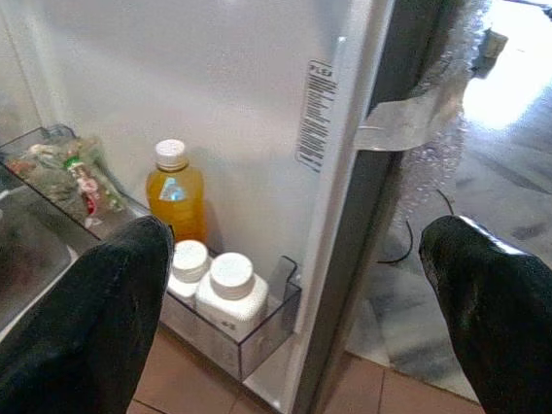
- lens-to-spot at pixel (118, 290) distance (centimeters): 6.6
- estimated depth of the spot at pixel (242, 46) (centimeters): 34.8
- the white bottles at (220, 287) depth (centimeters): 37.0
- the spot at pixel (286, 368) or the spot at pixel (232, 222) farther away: spot at pixel (286, 368)
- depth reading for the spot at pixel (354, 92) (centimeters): 28.5
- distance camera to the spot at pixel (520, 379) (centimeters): 6.7
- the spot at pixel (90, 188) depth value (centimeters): 54.3
